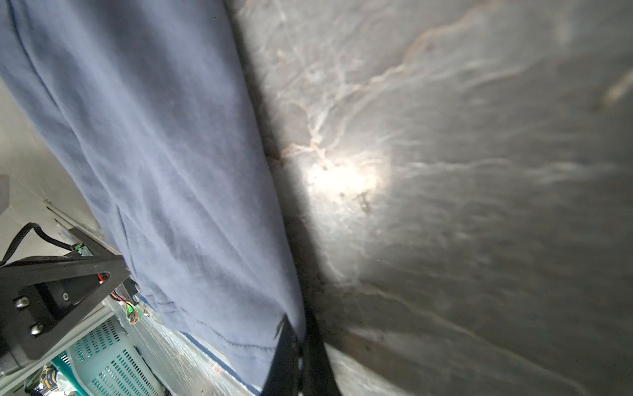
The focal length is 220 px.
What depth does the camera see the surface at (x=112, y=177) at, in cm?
10.9 cm.
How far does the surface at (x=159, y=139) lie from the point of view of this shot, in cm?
6.6 cm.
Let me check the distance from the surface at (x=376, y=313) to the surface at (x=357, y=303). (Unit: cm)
0.7 cm.
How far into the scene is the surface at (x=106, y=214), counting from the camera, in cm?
15.5 cm.
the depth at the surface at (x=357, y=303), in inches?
3.0 in.
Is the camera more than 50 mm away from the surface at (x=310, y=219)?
Yes.
